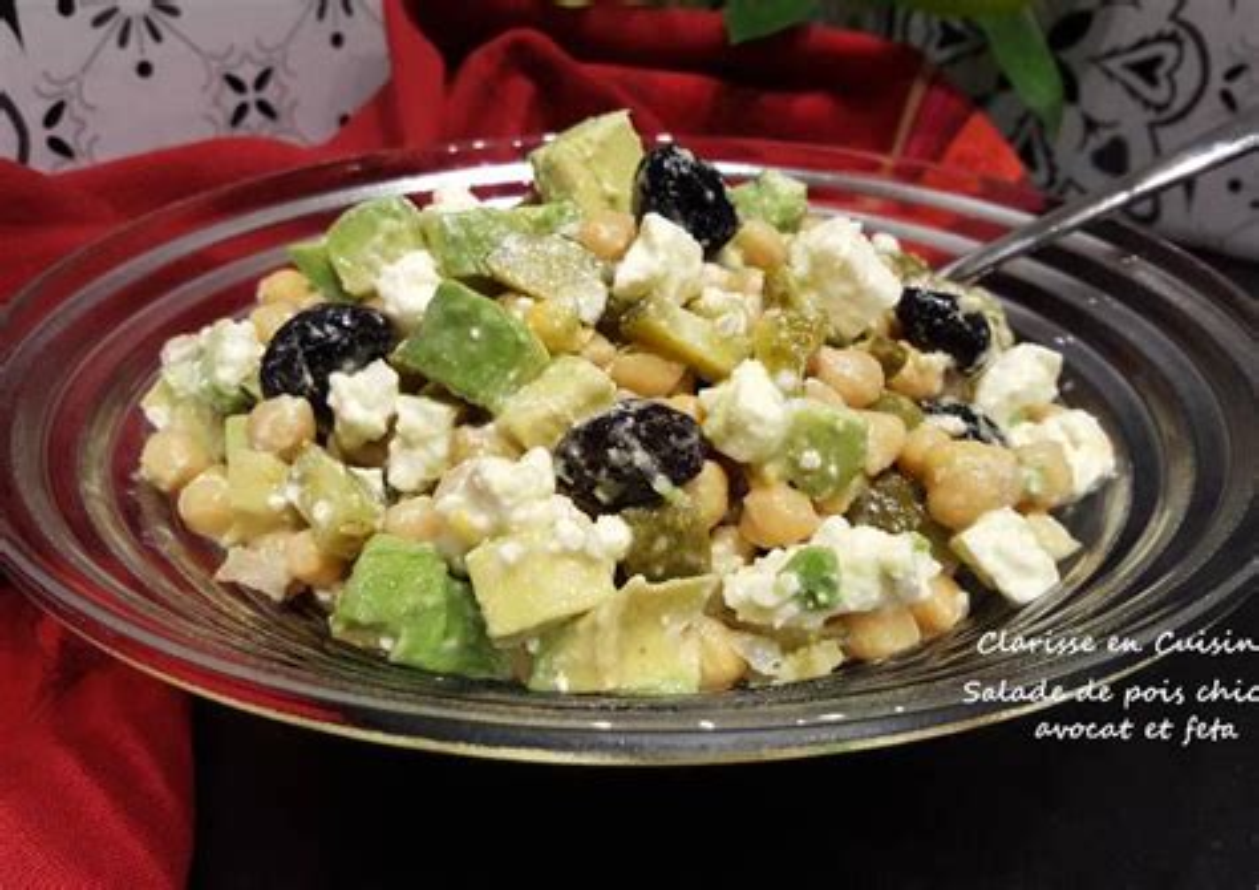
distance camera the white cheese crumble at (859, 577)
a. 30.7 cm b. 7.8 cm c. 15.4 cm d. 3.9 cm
a
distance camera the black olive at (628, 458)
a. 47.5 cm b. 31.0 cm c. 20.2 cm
b
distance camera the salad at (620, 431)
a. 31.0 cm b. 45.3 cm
a
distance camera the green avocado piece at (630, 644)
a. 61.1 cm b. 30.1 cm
b
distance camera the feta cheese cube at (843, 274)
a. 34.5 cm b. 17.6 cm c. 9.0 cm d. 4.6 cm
a
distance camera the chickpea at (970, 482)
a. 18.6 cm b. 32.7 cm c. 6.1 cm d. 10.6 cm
b
